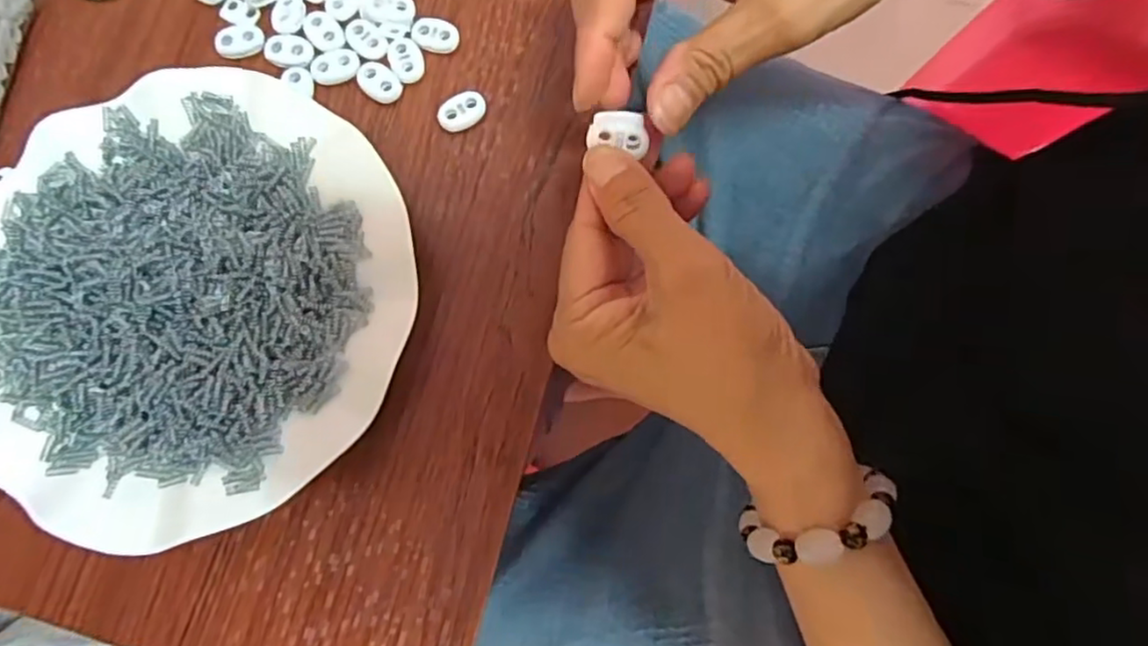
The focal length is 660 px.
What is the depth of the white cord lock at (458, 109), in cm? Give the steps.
Edges: (437, 111), (486, 111)
Actual size: about 2.3 cm
Size in the image = 486 - 437 = 49 px
Distance = focal length * actual size / size in the image = 660 * 2.3 / 49 = 31.0 cm
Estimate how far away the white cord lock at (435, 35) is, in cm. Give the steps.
Edges: (410, 35), (459, 36)
Actual size: about 2.3 cm
Size in the image = sqrt((459 - 410)^2 + (36 - 35)^2) = 49 px
Distance = focal length * actual size / size in the image = 660 * 2.3 / 49 = 31.0 cm
